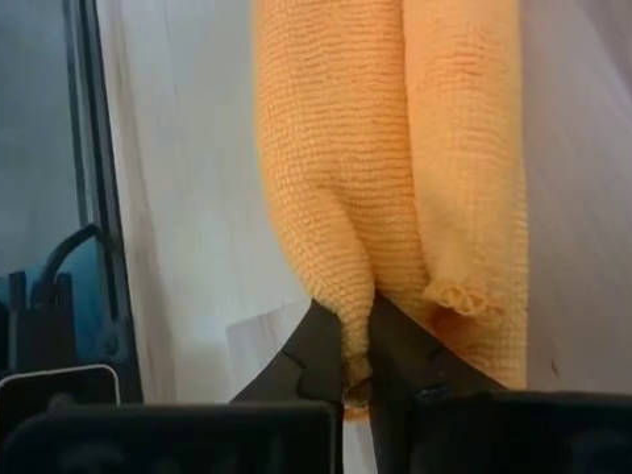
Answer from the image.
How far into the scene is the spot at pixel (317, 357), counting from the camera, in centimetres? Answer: 7.2 centimetres.
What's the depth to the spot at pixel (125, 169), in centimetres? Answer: 18.3 centimetres or so.
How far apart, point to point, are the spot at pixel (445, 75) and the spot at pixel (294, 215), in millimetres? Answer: Close to 43 millimetres.
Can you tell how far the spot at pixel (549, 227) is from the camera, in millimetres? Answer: About 94 millimetres.
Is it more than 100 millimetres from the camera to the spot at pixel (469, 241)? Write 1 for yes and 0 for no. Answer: 0
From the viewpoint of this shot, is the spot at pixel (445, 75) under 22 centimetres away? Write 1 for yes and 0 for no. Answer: 1
